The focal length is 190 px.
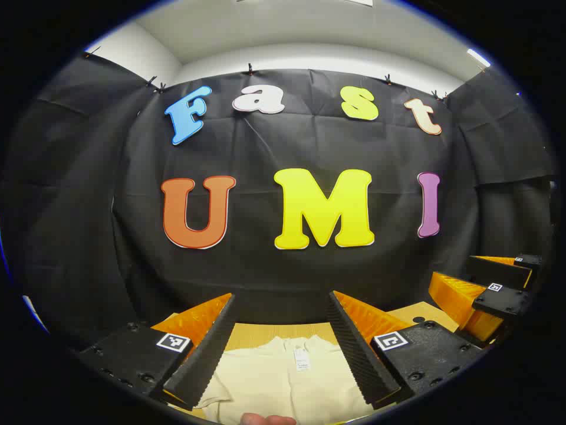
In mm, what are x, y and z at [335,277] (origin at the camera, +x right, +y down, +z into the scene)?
(181, 251, 595)

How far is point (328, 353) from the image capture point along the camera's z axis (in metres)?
0.366

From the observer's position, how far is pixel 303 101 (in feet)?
2.145

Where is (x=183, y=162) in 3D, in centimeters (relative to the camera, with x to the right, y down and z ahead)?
(-39.0, -22.7, 64.5)

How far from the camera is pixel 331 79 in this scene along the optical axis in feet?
2.184

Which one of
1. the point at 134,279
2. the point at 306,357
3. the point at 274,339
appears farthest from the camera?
the point at 134,279

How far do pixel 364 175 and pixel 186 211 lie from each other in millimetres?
666

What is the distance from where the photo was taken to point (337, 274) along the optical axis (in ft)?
1.955

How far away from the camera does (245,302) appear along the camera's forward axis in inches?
23.39

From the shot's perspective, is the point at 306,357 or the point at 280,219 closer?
the point at 306,357

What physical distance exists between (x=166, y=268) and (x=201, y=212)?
298 millimetres

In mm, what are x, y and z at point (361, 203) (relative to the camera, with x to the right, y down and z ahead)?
(271, -37, 611)

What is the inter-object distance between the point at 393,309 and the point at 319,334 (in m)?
0.353

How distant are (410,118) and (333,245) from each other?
2.521 feet

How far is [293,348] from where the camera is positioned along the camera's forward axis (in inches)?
16.06

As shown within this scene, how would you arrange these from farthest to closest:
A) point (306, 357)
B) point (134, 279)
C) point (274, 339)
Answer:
point (134, 279) > point (274, 339) > point (306, 357)

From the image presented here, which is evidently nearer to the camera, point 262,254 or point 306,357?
point 306,357

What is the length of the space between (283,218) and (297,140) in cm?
32.3

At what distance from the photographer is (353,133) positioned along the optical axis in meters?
0.644

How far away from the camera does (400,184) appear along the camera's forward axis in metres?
0.622

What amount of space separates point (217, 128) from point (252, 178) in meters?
0.291

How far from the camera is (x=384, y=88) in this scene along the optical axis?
2.217 feet
